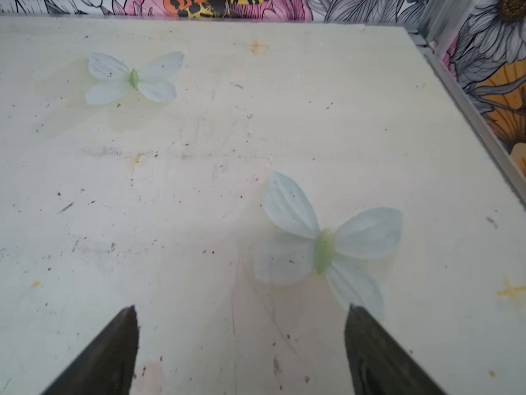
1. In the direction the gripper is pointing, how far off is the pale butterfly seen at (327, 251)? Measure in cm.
Approx. 8.7 cm
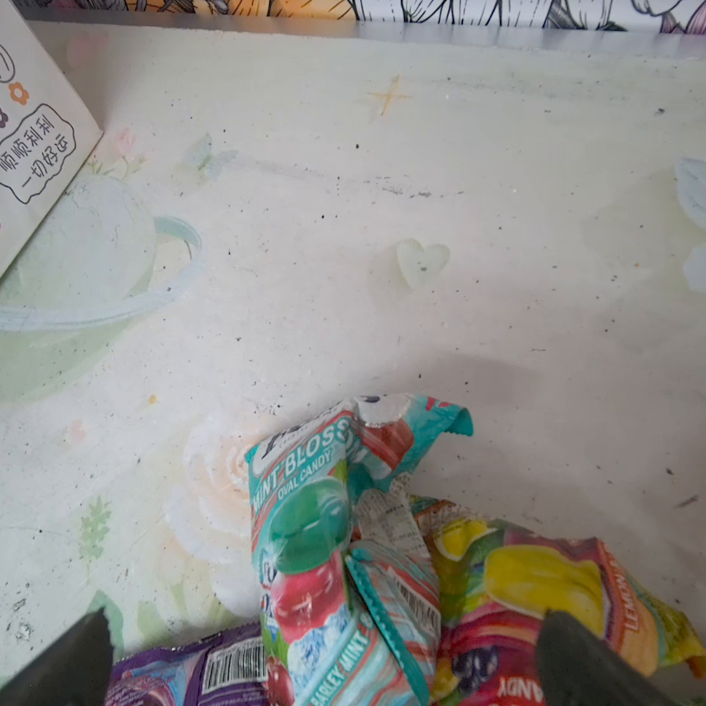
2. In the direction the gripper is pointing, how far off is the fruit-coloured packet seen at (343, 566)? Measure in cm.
Approx. 4.9 cm
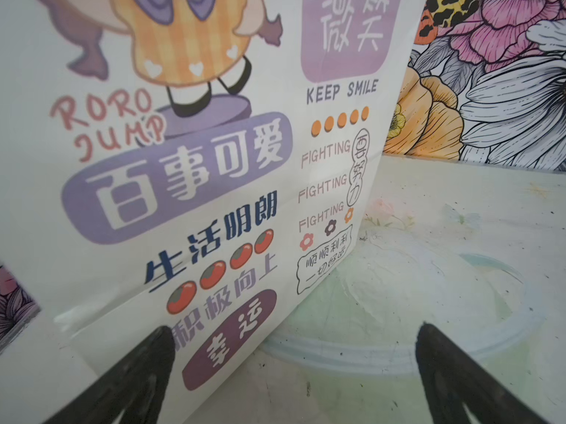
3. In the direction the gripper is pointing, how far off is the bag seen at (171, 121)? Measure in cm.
Approx. 2.3 cm
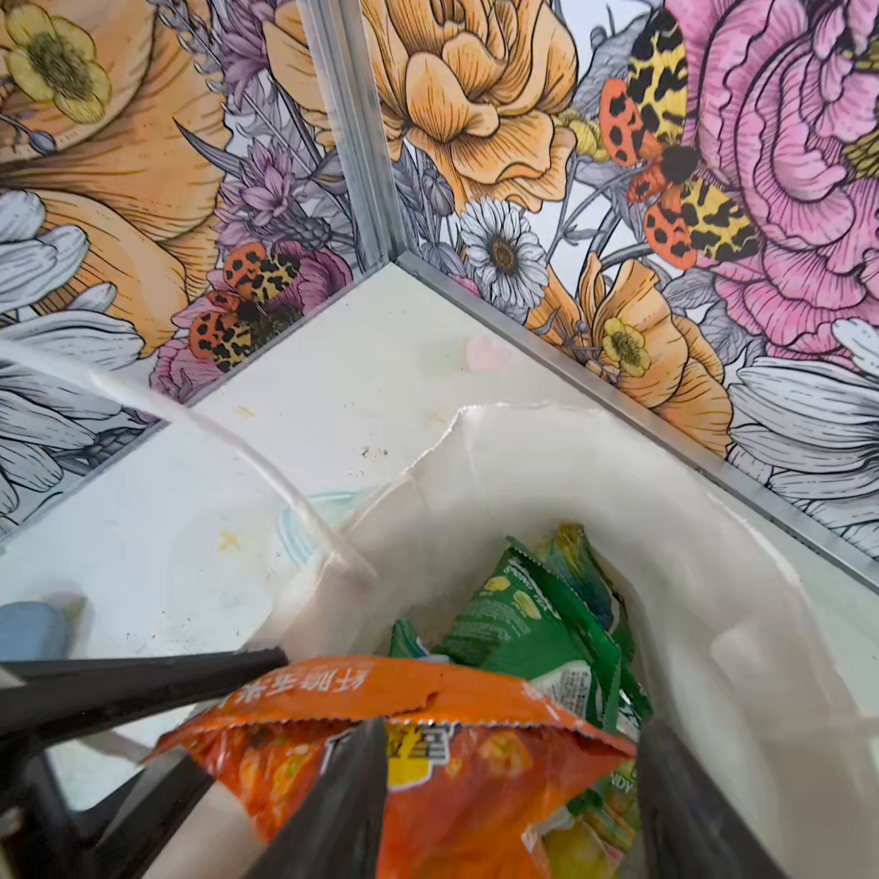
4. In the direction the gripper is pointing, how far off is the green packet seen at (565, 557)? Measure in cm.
Approx. 15.4 cm
